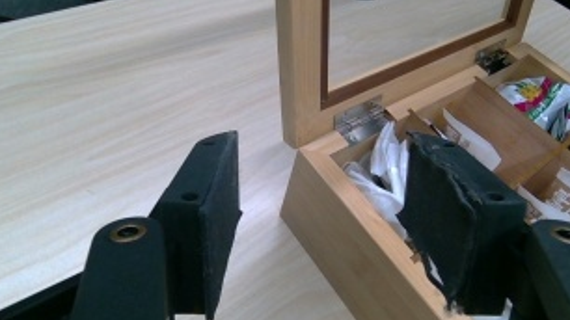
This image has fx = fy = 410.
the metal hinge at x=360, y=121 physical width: 20 mm
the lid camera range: 225 mm
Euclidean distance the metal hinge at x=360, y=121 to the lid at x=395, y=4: 69 mm
